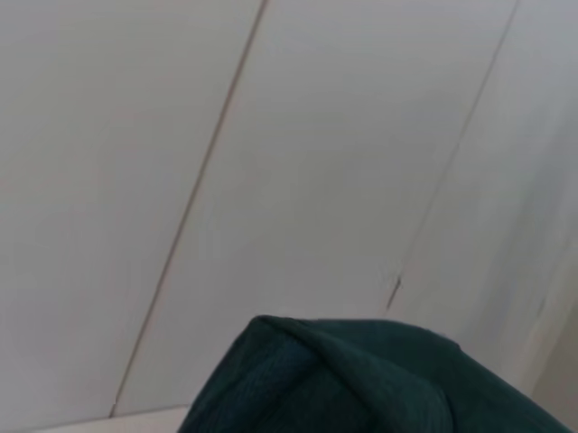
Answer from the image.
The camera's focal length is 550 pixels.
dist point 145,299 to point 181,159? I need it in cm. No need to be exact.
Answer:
11 cm
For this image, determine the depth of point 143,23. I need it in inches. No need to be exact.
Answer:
13 in
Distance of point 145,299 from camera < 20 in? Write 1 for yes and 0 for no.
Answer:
1
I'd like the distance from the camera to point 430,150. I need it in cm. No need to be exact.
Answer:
65 cm
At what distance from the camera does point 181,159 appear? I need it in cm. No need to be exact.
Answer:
39 cm
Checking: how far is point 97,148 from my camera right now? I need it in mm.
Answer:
345 mm
